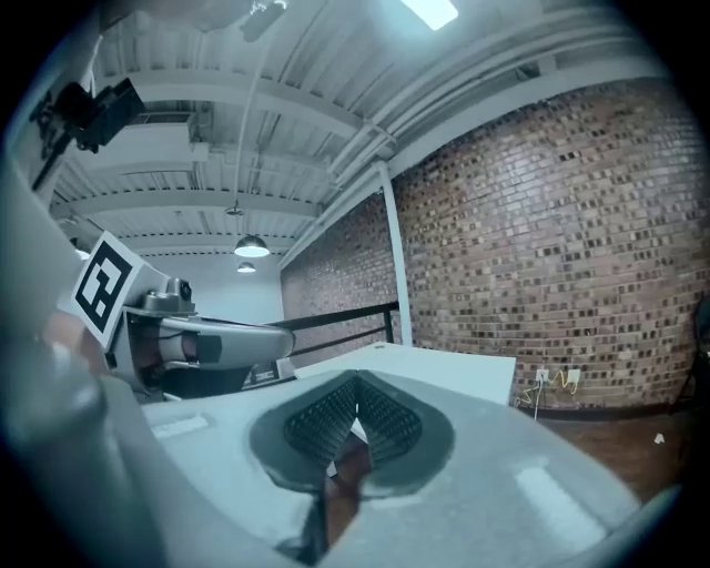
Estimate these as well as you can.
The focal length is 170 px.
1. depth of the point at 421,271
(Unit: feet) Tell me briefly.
The estimated depth of the point at 421,271 from the camera is 5.2 feet.
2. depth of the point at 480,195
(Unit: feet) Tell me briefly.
The estimated depth of the point at 480,195 from the camera is 3.5 feet.
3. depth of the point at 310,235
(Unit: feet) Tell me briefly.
The estimated depth of the point at 310,235 from the camera is 11.7 feet.
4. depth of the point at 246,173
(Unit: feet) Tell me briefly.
The estimated depth of the point at 246,173 from the camera is 6.4 feet.
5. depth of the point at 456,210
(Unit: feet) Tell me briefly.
The estimated depth of the point at 456,210 from the camera is 4.1 feet.
